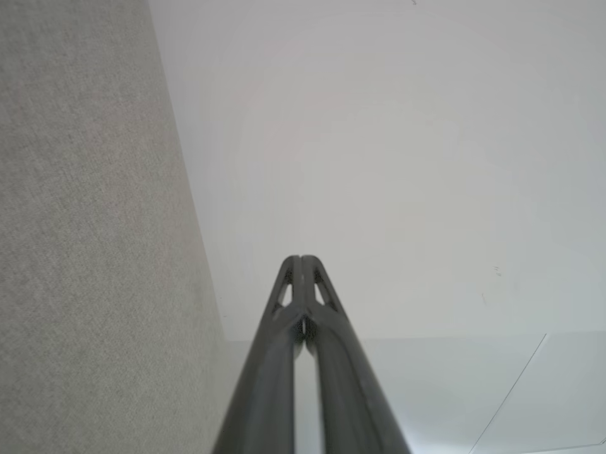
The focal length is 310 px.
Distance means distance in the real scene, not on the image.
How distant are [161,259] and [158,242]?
18 millimetres

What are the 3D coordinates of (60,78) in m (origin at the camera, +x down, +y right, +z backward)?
(-0.092, -0.149, -0.184)

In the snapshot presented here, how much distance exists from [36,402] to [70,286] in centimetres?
6.4

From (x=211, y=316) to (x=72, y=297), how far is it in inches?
11.99

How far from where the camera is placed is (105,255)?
0.730ft

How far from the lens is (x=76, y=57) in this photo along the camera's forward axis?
19.7 cm

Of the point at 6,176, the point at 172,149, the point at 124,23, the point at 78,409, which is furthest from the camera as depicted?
the point at 172,149

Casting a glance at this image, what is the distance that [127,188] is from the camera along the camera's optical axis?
9.98 inches

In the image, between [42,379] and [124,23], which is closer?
[42,379]

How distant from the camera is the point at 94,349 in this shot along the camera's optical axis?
21.1 centimetres

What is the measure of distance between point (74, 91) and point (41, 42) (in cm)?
3.2

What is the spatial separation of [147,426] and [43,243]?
201mm

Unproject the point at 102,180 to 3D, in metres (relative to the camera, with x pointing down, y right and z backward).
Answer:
(-0.034, -0.145, -0.223)

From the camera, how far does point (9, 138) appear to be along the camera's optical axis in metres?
0.15

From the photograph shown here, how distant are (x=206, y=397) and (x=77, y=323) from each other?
1.014 ft

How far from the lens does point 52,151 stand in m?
0.18

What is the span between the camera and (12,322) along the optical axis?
0.501ft

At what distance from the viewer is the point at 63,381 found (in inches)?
7.26

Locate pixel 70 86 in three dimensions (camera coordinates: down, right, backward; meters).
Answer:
(-0.090, -0.149, -0.192)

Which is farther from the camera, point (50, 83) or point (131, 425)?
point (131, 425)

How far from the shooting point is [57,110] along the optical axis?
18.2 centimetres

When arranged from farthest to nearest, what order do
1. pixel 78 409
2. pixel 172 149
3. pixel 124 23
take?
pixel 172 149 → pixel 124 23 → pixel 78 409

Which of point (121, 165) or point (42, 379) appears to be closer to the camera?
point (42, 379)
